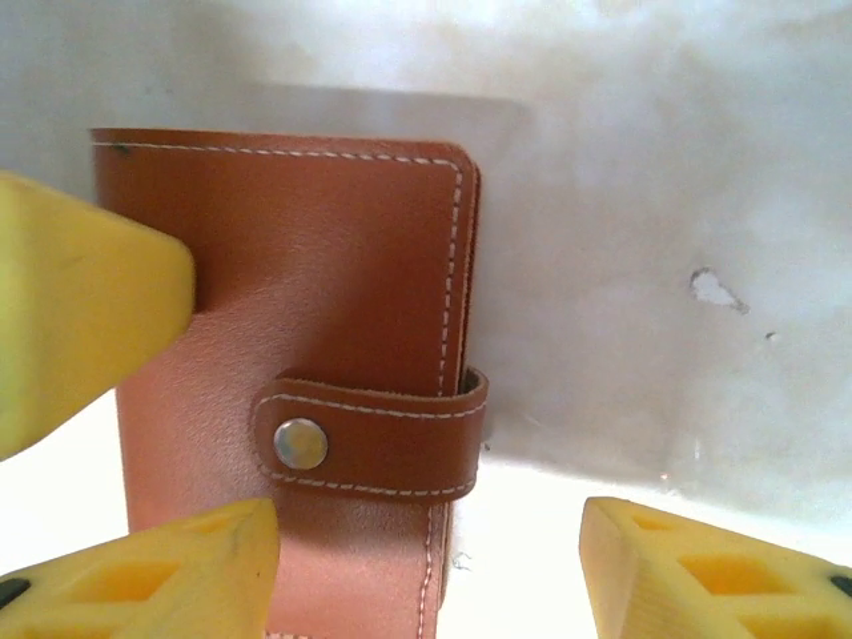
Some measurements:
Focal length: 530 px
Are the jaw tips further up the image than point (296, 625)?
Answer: Yes.
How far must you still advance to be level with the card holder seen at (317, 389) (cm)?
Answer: Still 0.8 centimetres.
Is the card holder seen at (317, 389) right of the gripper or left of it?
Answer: Easy: left.
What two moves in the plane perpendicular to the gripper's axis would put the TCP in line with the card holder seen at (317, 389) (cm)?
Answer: Go 1.9 centimetres to the left and 2.3 centimetres up.
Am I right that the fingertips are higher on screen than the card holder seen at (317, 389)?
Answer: No.
